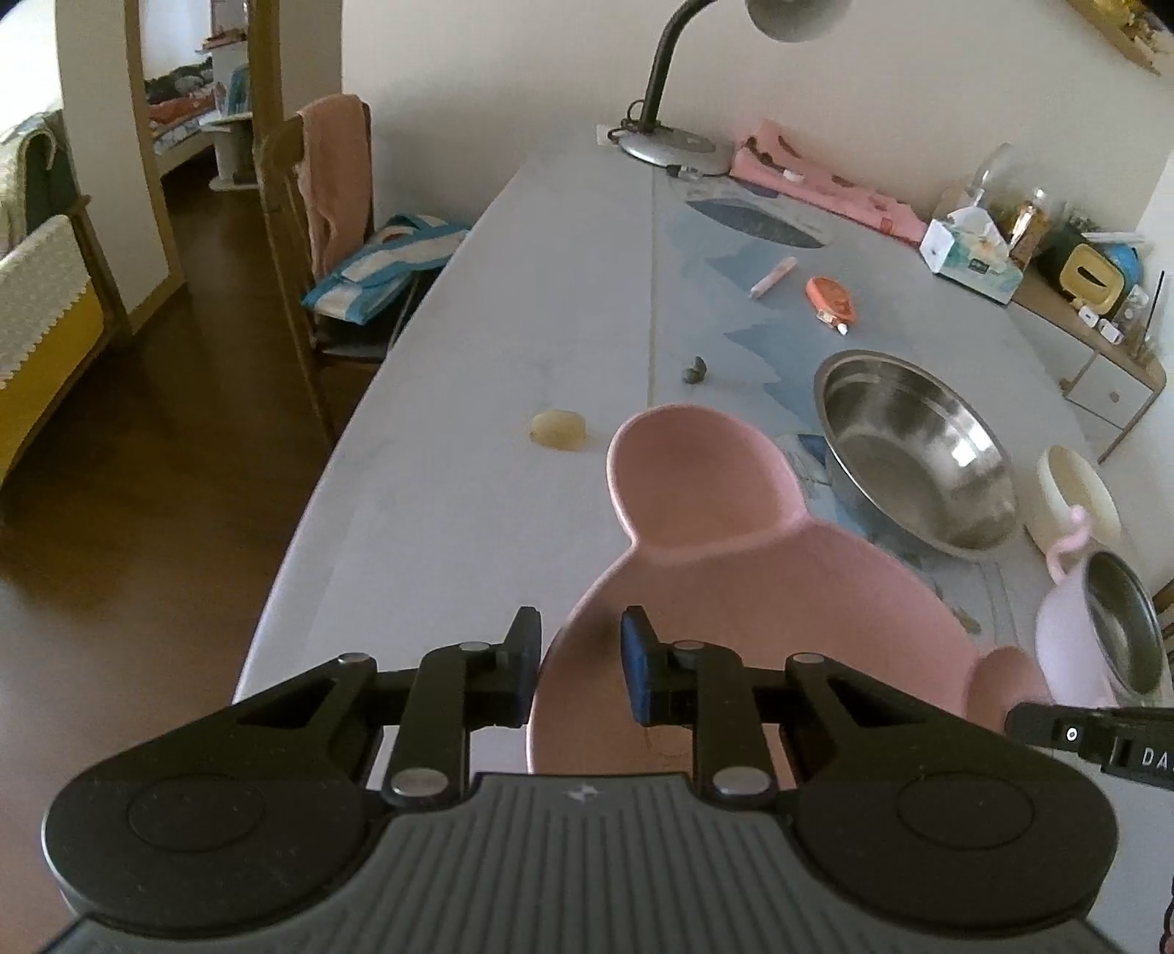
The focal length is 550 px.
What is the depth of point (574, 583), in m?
0.291
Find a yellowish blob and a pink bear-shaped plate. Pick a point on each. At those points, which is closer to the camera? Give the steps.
Yellowish blob: pixel (560, 429), depth ≈ 34.4 cm
Pink bear-shaped plate: pixel (771, 587), depth ≈ 18.3 cm
Compare the depths: 18.3 < 34.4
Answer: pink bear-shaped plate
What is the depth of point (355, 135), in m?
0.823
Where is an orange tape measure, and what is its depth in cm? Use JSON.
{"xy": [832, 296], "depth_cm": 51.1}
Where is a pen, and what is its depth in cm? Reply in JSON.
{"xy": [771, 279], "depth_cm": 52.2}
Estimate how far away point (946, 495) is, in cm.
37.3
